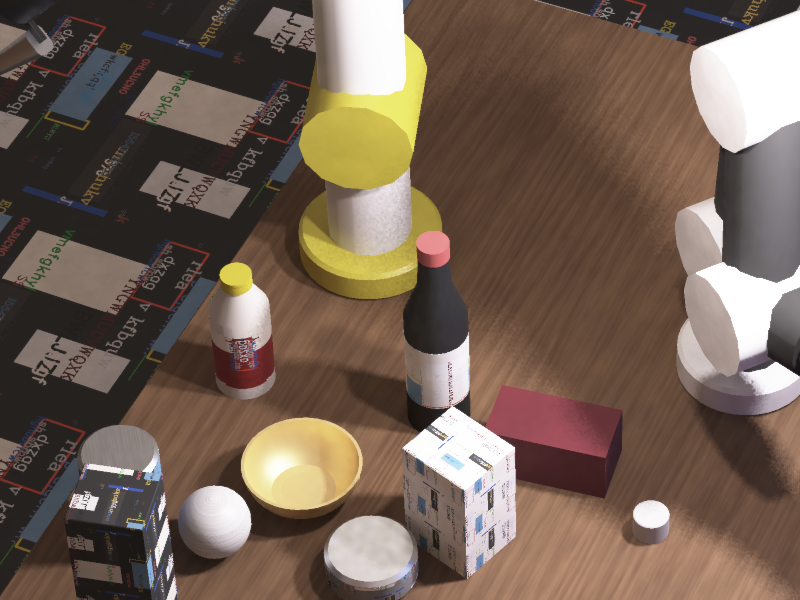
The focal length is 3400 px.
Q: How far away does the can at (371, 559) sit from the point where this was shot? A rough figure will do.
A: 306 centimetres
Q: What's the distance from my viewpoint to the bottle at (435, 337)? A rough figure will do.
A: 311 centimetres
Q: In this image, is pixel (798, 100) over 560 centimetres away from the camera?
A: Nope
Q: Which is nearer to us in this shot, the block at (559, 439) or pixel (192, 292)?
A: The block at (559, 439)
